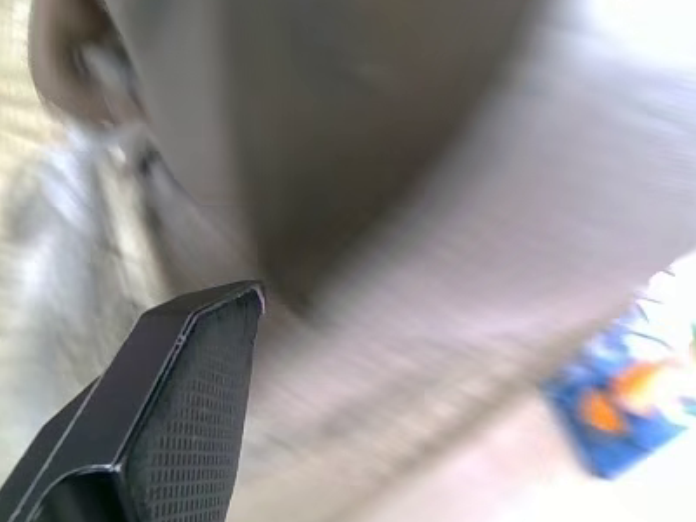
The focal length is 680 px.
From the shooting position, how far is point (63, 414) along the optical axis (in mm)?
68

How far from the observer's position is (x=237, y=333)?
0.094m

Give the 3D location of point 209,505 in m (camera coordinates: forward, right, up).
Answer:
(0.081, -0.016, -0.029)

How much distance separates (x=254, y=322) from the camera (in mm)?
99

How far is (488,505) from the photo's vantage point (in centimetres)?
29.0

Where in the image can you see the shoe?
[392, 134]

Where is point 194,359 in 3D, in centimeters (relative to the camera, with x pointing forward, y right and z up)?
(7.8, -1.7, -1.1)

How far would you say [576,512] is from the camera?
293 mm

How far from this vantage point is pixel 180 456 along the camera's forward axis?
7.3 cm

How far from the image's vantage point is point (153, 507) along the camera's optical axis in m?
0.067

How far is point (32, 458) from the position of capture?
6.4 cm
